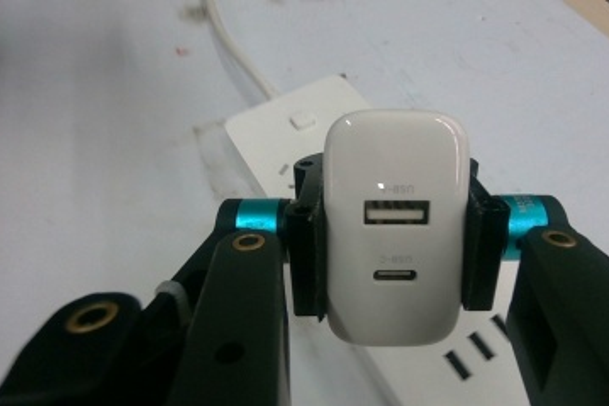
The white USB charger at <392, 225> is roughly 0.030 m across.
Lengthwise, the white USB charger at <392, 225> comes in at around 0.056 m.
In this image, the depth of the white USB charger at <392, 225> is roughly 0.082 m.
